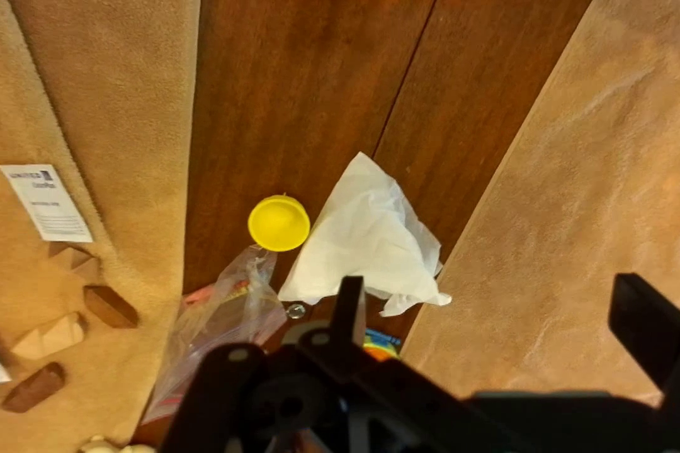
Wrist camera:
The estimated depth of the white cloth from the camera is 51.6 centimeters.
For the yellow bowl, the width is 6.1 centimeters.
